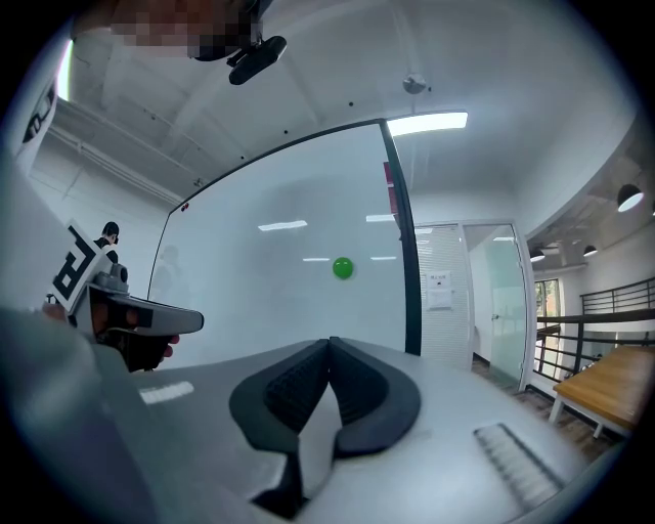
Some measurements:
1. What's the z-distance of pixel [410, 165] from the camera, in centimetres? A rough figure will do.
193 centimetres.
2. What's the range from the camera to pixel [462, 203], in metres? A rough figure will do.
1.83 metres.
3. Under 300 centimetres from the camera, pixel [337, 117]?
Yes.
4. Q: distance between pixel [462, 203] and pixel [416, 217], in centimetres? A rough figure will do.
79 centimetres.
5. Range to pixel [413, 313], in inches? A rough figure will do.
7 inches.
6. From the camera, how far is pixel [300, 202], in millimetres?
295 millimetres.
